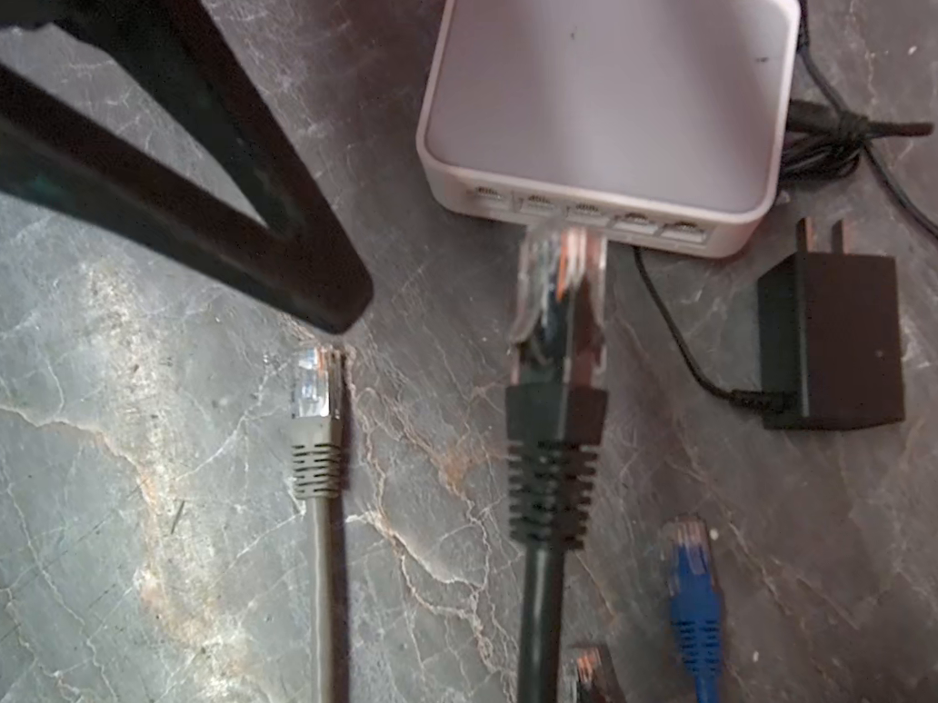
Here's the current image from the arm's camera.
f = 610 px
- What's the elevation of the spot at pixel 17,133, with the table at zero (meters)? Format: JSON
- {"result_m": 0.115}
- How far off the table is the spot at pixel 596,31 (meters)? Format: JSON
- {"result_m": 0.029}
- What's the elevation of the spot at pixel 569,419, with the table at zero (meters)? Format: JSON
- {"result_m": 0.110}
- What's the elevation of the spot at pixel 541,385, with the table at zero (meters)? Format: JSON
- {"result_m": 0.108}
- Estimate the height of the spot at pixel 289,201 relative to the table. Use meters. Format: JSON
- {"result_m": 0.089}
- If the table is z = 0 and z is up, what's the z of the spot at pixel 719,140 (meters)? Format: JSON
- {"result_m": 0.036}
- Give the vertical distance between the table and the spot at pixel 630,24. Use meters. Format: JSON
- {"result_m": 0.031}
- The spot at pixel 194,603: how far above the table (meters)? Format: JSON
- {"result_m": 0.000}
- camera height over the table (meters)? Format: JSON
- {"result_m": 0.192}
